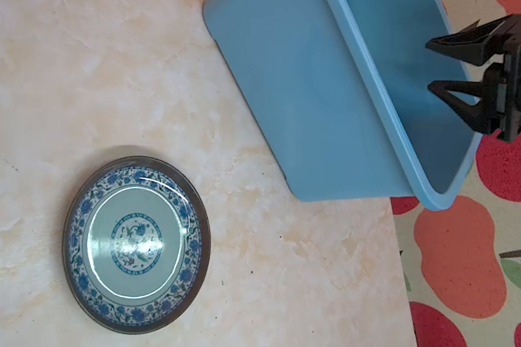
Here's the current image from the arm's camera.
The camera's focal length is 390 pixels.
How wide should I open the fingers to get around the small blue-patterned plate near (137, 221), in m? about 0.146 m
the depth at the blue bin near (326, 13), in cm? about 36.3 cm
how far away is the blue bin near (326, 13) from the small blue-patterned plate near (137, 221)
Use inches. about 10.2 in
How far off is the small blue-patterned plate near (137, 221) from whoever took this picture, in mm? about 379 mm
